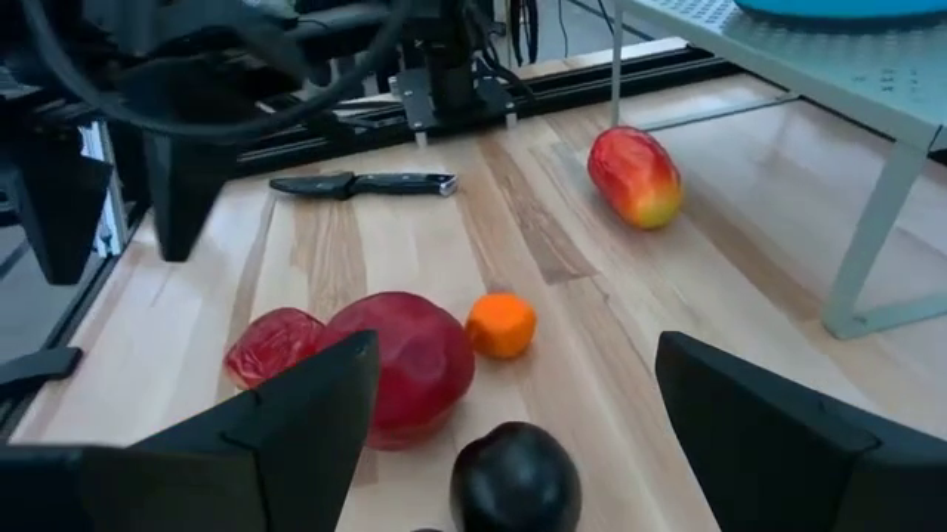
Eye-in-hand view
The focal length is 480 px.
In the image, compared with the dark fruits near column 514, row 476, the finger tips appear higher.
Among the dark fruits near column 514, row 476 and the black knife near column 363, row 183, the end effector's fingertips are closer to the dark fruits.
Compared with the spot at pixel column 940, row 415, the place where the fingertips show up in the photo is higher.
